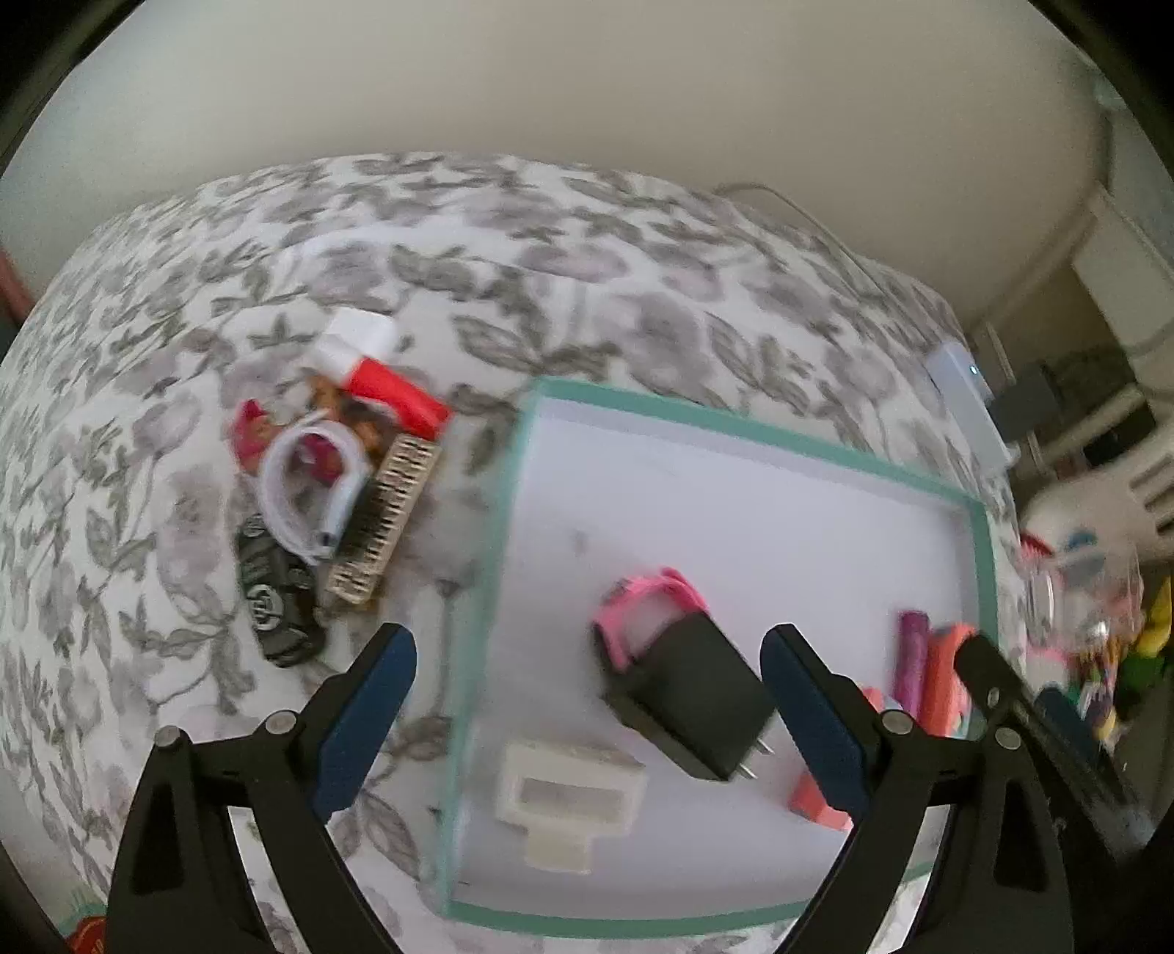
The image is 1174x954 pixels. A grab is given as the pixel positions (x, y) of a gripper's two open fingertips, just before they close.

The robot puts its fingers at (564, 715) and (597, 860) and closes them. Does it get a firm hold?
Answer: Yes

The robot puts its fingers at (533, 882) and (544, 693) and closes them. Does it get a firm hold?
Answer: Yes

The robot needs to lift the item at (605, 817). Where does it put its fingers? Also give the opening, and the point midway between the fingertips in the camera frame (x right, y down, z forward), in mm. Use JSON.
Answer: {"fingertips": [[506, 714], [604, 853]], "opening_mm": 74, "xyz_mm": [-12, 113, 154]}

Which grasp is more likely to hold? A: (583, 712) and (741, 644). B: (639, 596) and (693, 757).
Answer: A

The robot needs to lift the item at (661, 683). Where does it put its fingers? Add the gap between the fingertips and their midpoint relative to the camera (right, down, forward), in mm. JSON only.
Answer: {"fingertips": [[577, 702], [747, 647]], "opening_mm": 72, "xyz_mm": [31, 65, 162]}

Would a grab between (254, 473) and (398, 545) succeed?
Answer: Yes

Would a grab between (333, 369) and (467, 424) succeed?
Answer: No

